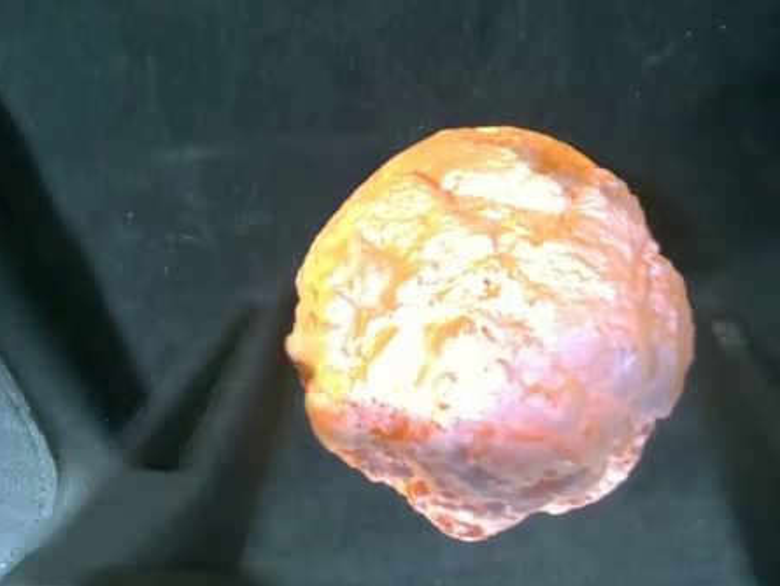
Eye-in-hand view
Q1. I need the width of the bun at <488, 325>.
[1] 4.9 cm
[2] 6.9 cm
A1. 2

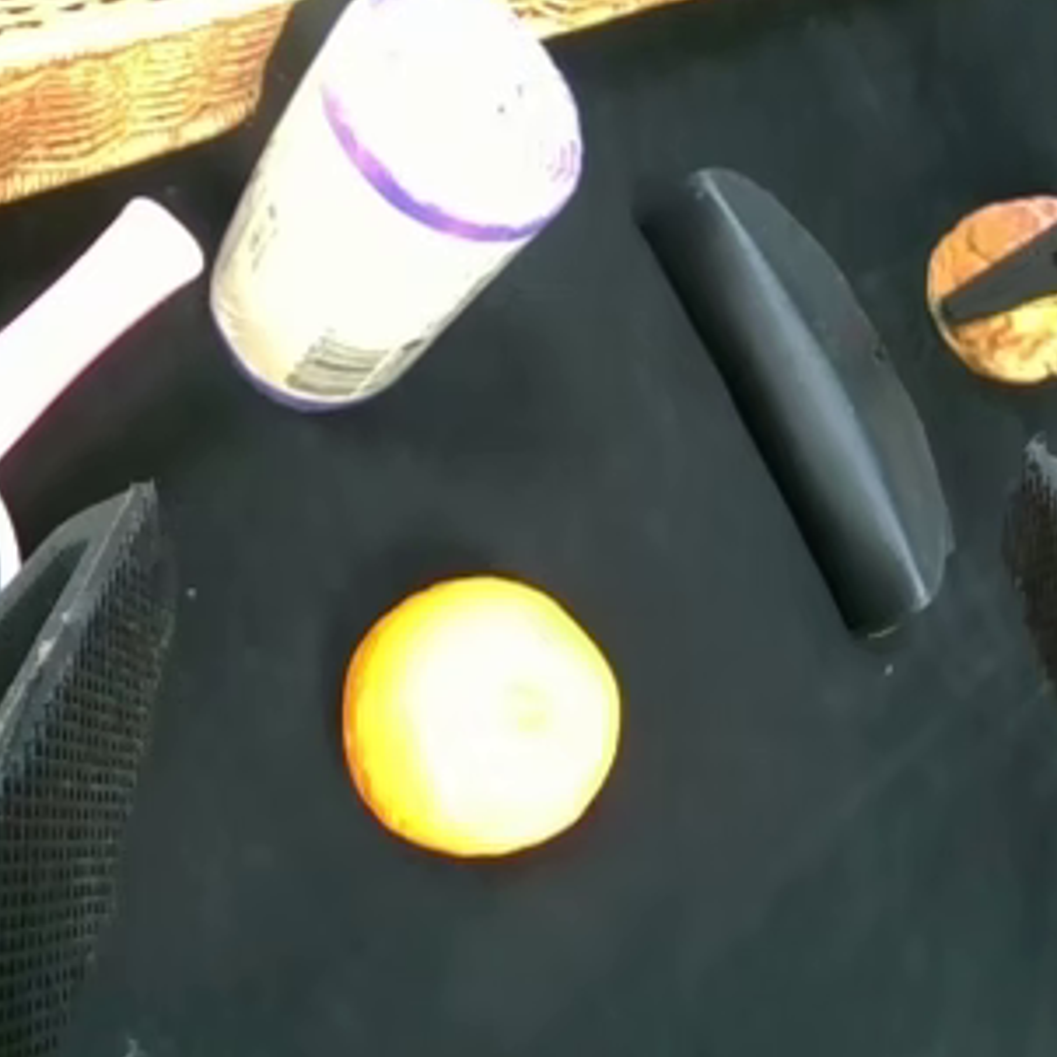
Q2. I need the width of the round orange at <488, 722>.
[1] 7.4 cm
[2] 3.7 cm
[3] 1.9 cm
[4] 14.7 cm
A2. 1

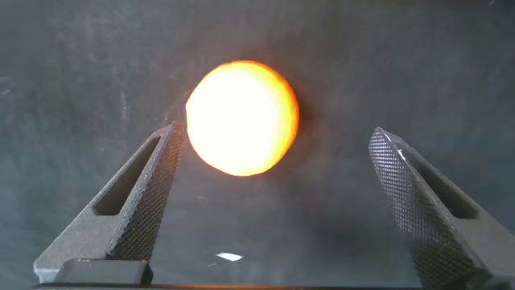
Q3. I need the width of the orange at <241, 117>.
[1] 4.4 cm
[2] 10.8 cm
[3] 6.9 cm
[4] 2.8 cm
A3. 3

